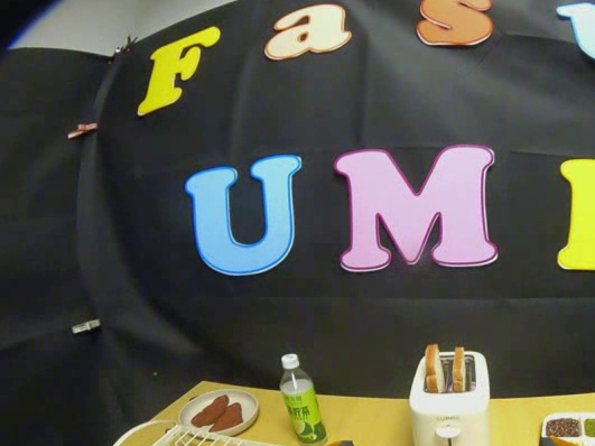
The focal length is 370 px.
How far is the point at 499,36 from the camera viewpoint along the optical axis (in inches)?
28.29

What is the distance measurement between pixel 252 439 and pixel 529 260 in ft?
2.420

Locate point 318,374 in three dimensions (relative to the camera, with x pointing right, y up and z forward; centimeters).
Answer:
(3.3, -41.8, 83.3)

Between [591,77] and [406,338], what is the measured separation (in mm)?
879

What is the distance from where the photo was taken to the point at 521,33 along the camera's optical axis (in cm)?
69.8

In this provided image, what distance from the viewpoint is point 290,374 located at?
1.896 ft

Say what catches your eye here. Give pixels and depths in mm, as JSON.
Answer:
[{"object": "green bottle", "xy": [301, 400], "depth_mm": 559}, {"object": "divided tray", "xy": [583, 428], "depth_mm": 385}, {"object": "toaster", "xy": [451, 411], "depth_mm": 397}]

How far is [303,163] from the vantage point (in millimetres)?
850

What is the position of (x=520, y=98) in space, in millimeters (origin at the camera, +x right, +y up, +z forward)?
(461, 363, 696)

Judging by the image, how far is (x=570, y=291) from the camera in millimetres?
638

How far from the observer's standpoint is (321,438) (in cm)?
56.7

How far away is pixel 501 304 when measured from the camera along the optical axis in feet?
2.272

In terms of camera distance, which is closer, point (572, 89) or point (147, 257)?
point (572, 89)

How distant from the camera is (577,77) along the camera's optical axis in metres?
0.647

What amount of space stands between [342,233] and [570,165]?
0.549 metres

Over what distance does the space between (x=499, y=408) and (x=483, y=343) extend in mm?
181

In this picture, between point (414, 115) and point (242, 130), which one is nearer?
point (414, 115)

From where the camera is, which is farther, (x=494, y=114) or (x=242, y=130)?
(x=242, y=130)
